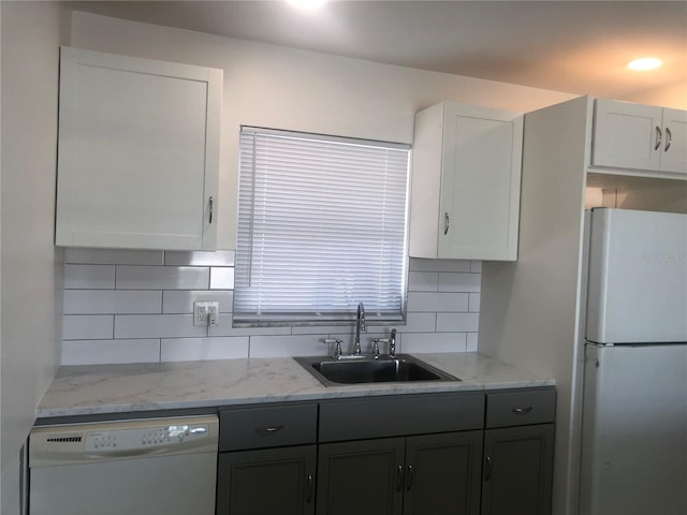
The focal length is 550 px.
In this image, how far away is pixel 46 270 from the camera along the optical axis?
189 centimetres

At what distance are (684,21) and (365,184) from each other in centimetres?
148

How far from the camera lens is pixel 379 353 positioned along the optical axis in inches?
111

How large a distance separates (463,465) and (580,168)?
53.1 inches

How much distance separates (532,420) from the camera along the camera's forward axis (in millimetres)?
2438

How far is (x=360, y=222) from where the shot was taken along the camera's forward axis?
2.83 meters

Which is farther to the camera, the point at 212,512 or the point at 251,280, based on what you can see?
the point at 251,280

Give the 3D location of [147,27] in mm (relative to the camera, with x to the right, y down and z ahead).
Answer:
(-849, -998, 2389)

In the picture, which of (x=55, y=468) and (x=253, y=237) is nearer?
(x=55, y=468)

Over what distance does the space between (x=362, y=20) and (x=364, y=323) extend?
4.53ft

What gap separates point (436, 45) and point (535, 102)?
0.87 m

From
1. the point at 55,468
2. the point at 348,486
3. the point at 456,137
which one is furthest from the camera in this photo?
the point at 456,137

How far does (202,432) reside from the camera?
6.44 feet

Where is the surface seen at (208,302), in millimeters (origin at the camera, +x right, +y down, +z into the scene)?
(-623, 206, 2549)

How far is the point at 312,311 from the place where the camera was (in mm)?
2775

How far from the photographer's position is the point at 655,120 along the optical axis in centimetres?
245

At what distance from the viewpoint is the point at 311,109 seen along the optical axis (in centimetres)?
266

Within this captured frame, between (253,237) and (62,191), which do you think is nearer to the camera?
(62,191)

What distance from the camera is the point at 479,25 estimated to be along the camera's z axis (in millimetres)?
2229

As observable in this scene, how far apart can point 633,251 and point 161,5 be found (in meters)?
2.18

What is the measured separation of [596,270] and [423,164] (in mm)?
938

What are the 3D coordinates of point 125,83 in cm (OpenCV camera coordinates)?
(-83, -66, 209)

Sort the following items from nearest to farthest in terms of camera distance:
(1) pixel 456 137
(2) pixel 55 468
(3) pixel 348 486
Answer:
(2) pixel 55 468, (3) pixel 348 486, (1) pixel 456 137
